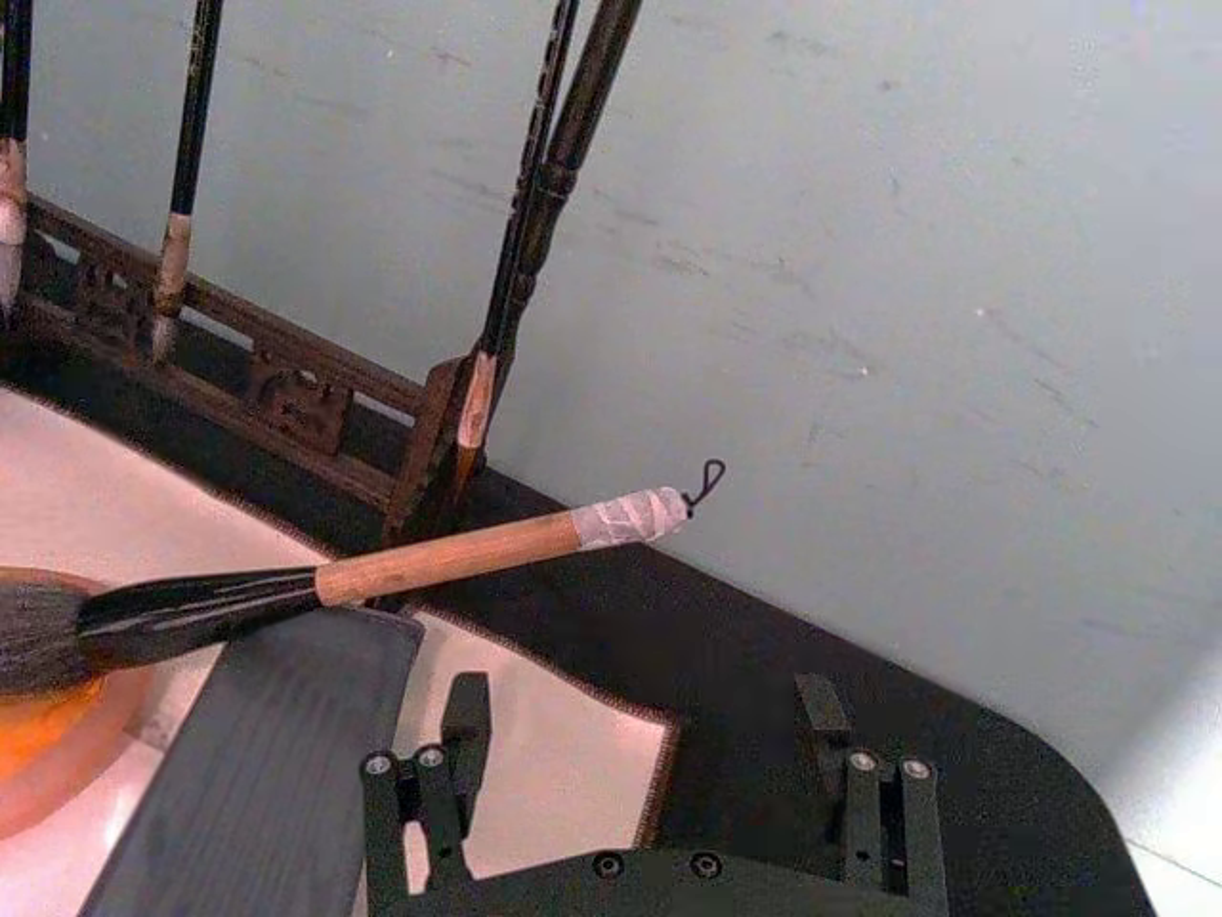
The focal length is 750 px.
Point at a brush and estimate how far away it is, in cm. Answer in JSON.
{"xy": [65, 639], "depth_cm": 23.1}
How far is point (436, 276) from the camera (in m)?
0.458
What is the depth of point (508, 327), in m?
0.274
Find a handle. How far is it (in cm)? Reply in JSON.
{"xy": [646, 514], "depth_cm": 22.5}
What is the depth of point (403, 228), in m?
0.453
